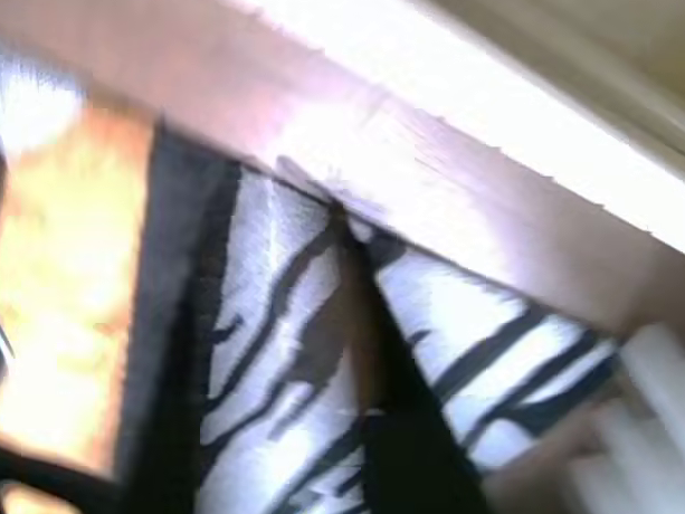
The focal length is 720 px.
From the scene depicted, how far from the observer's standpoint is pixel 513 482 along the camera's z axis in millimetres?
960

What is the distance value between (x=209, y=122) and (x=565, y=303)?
0.428 m

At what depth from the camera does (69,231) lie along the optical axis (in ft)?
2.207

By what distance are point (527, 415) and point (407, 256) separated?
0.273 metres

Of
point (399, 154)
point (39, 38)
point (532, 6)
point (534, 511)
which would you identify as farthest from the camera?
point (534, 511)

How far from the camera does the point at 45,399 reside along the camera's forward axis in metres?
0.784

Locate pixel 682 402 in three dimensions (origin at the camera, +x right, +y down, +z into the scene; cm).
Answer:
(33.8, 14.7, 82.0)

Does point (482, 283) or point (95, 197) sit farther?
point (482, 283)

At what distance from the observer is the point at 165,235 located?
695mm

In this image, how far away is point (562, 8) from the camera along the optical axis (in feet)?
1.067

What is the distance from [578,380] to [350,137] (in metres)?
0.402

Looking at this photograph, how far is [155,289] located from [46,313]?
0.120 meters

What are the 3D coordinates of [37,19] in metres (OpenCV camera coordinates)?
(-0.255, -0.200, 0.564)

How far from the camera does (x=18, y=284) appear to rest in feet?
2.280

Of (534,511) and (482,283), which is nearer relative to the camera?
(482,283)

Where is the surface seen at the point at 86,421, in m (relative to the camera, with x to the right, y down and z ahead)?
(-0.299, 0.194, 0.813)

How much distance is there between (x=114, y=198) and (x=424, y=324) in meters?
0.358

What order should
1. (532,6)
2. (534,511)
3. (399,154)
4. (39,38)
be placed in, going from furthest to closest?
(534,511)
(399,154)
(39,38)
(532,6)

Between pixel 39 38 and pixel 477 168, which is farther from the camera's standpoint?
pixel 477 168

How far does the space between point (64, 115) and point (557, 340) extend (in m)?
0.571

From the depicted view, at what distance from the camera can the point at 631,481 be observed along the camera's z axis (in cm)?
85.3

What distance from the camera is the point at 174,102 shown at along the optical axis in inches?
24.66

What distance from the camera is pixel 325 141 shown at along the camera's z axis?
2.220 feet
